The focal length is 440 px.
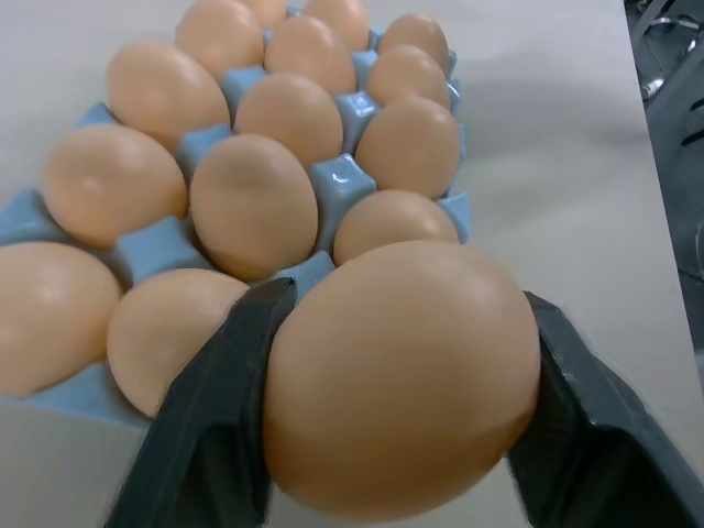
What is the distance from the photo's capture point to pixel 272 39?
0.607ft

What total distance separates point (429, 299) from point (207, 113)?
127mm

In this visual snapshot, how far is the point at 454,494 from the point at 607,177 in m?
0.233

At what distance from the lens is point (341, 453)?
0.197 ft

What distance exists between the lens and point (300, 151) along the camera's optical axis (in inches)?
5.81

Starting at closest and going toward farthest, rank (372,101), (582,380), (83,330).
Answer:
(582,380), (83,330), (372,101)

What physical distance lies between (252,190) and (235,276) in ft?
0.084

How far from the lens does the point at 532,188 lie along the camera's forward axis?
0.224m

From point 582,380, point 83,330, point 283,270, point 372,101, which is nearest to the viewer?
point 582,380

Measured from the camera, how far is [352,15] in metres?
0.220

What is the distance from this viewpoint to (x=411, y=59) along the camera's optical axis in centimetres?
18.1

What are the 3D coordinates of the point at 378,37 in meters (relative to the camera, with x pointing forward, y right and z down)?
(0.228, 0.016, -0.120)

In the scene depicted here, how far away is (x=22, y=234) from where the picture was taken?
0.391 ft

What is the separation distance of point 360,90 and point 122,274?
5.16 inches

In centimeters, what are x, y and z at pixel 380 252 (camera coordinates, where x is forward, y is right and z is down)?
(7.5, 0.5, -0.2)

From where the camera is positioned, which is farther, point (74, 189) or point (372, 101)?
point (372, 101)

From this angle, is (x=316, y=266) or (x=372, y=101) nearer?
(x=316, y=266)

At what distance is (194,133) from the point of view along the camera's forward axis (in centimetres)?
15.2

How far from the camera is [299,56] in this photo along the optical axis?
0.593 feet

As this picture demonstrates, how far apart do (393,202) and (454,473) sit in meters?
0.095

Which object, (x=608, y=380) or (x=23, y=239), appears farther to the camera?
(x=23, y=239)

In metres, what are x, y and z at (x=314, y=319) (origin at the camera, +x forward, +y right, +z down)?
(0.068, -0.006, 0.009)

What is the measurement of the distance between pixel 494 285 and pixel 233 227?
0.077 metres
